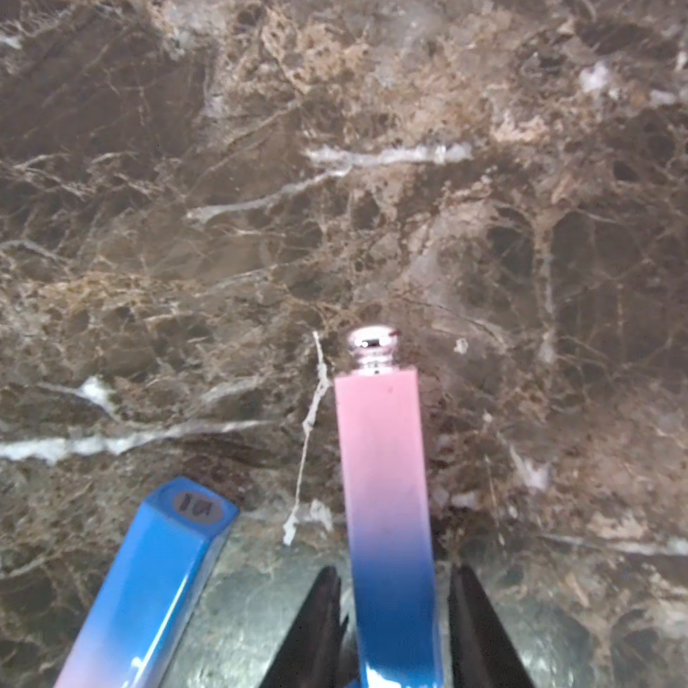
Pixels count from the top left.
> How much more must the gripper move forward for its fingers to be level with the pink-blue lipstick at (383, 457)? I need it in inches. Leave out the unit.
0.5
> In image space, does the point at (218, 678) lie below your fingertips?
yes
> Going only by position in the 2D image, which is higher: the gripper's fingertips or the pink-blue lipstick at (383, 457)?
the pink-blue lipstick at (383, 457)
